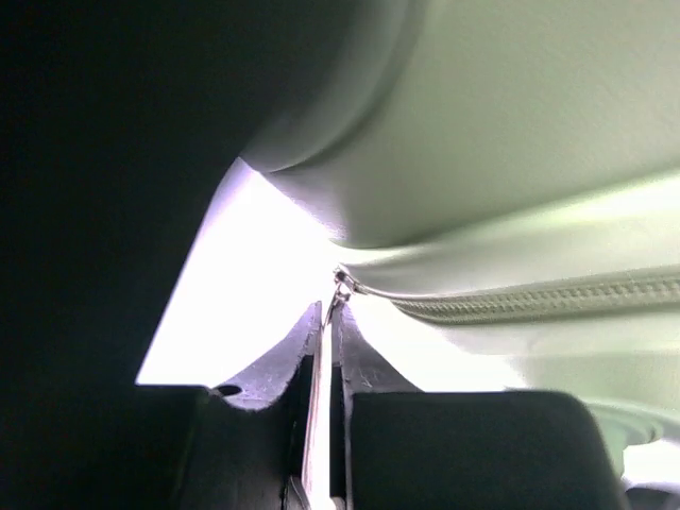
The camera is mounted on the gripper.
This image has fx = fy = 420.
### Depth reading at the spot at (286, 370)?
0.086 meters

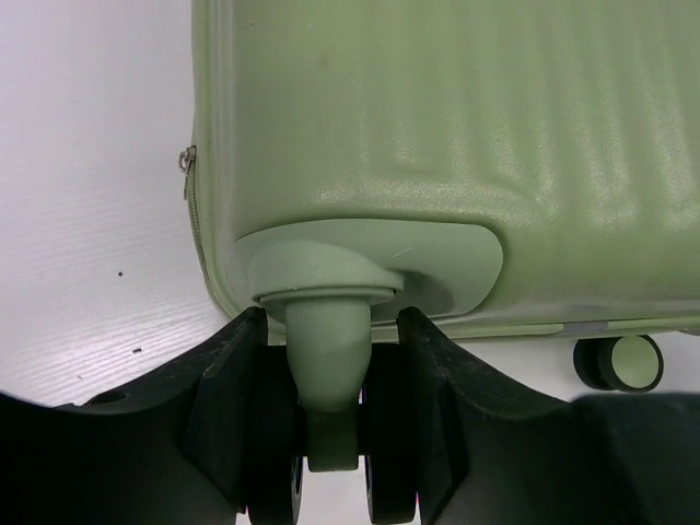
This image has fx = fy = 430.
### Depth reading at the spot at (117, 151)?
0.325 meters

